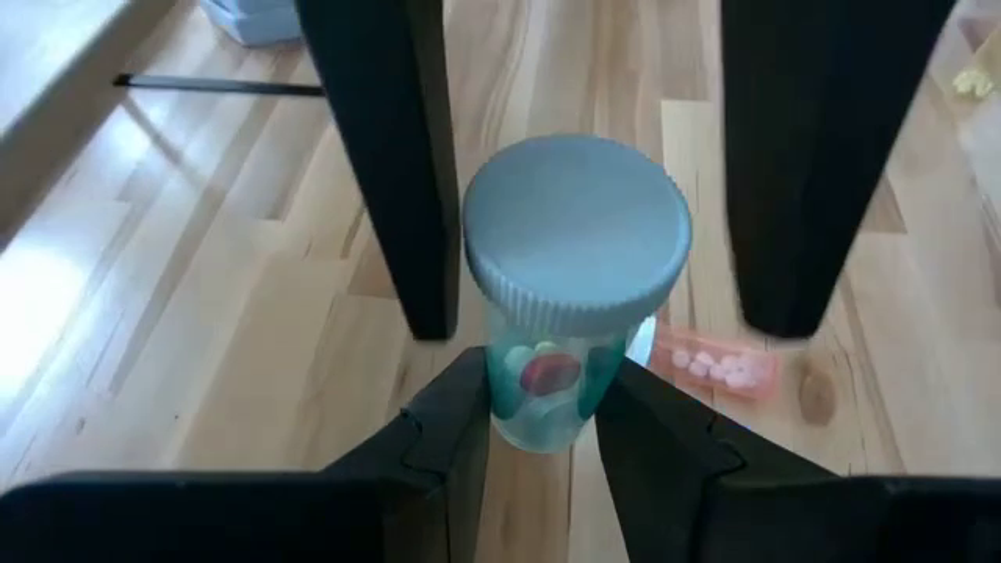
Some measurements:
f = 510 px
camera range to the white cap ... 67 mm.
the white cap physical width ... 29 mm.
